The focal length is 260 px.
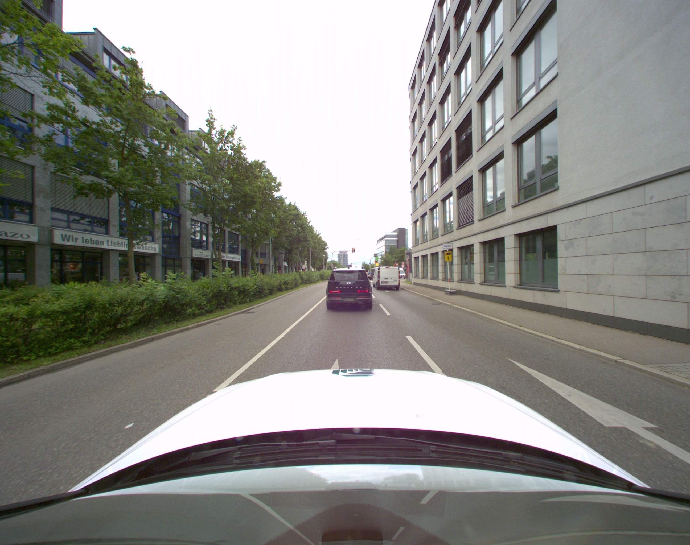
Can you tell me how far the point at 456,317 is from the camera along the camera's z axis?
8.51 meters

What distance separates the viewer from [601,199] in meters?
6.51

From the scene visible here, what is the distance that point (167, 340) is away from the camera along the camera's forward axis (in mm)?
6426

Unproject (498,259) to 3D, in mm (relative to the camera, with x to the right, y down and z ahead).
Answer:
(7605, -567, 13181)

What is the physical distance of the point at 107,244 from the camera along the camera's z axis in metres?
15.9

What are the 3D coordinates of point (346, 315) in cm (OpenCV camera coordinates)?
(-12, 155, 911)

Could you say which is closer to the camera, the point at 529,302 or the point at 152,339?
the point at 152,339

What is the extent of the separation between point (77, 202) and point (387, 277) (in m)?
19.7

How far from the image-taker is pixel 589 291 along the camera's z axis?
688 cm

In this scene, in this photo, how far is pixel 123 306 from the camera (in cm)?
622

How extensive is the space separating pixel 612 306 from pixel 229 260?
110 feet

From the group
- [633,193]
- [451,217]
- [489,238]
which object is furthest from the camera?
[451,217]

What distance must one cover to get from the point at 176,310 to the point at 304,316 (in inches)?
165

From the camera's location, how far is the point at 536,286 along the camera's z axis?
30.0ft

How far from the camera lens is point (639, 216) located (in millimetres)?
5675

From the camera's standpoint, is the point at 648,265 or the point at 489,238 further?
the point at 489,238

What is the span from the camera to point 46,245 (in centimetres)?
1279

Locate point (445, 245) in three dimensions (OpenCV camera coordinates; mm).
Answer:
(5776, -1525, 15543)

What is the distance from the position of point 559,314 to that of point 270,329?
8.67 metres

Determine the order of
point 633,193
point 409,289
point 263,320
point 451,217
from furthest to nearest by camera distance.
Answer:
1. point 409,289
2. point 451,217
3. point 263,320
4. point 633,193

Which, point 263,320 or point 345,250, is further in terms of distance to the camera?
point 345,250

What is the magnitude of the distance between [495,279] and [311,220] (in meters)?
45.4

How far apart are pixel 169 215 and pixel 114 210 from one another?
20.0 feet
